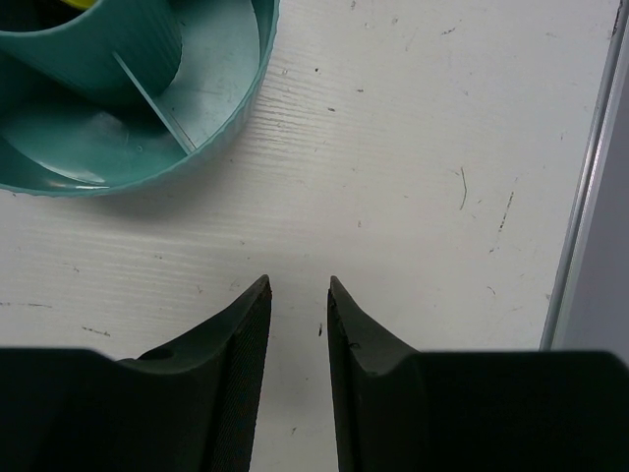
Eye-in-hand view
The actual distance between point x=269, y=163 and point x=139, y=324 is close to 0.127 m.
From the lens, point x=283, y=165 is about 0.237 m away.
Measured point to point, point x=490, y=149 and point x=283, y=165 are 0.143 m apart.
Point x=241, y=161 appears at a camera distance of 0.232 m.
